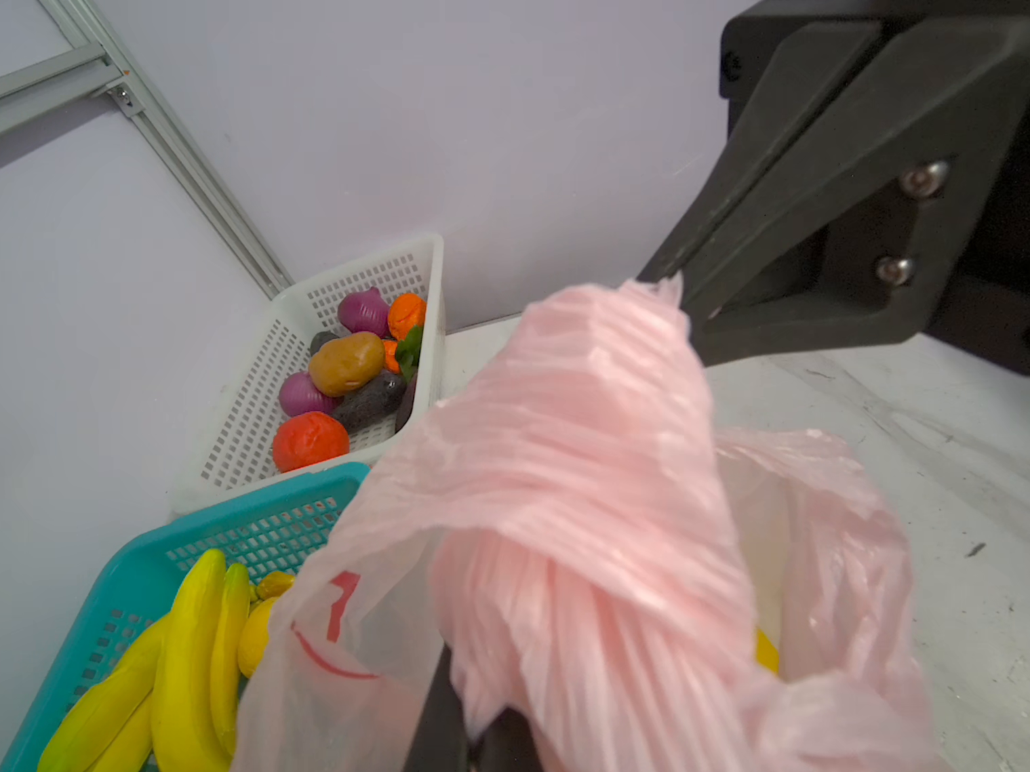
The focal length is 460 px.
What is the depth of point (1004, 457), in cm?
29.1
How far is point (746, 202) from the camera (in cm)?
9.7
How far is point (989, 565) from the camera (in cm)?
26.1
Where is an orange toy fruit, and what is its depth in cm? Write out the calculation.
Location: (310, 438)
Endpoints: (272, 449), (343, 428)
Apparent size = √((343 - 272)² + (449 - 428)²) = 74 px
Real size ≈ 7.2 cm
Depth = focal length · real size / apparent size = 460 · 7.2 / 74 = 44.8 cm
